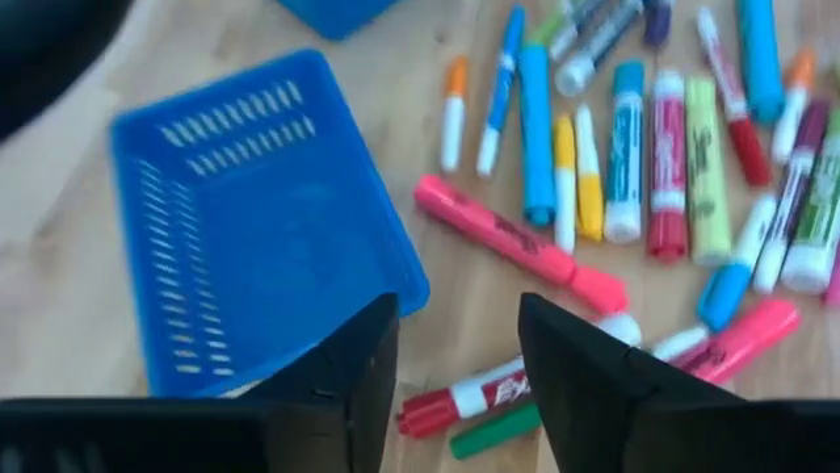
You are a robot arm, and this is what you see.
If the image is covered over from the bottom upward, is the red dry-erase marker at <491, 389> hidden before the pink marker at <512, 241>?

Yes.

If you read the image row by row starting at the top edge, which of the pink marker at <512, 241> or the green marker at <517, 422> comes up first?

The pink marker.

